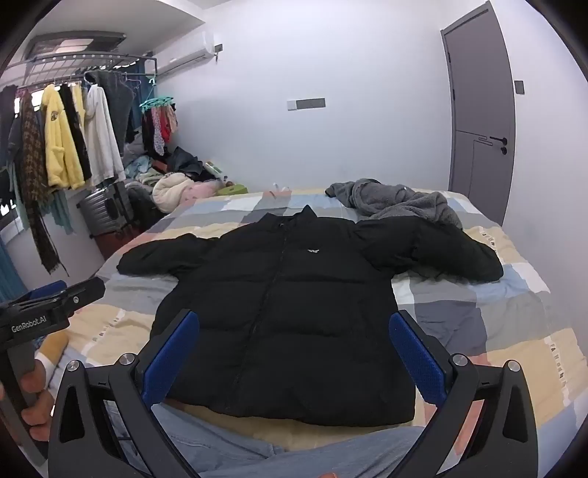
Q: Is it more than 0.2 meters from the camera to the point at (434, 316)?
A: yep
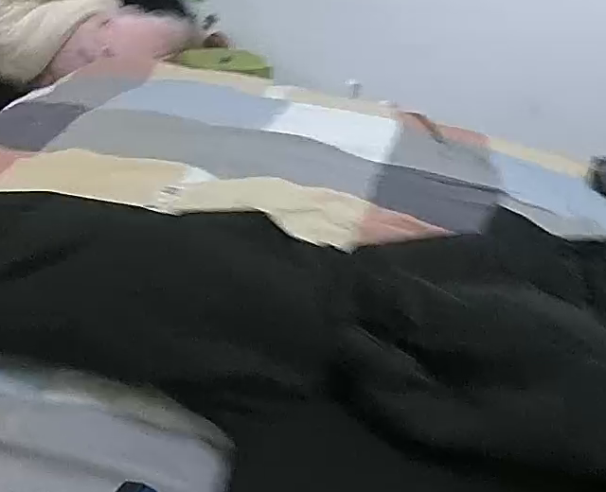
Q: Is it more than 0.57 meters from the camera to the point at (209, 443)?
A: nope
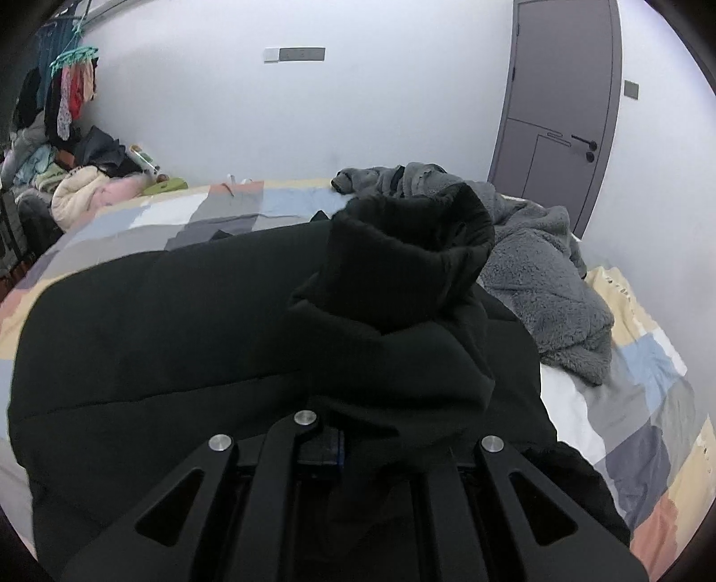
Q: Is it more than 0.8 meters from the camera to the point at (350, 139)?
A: yep
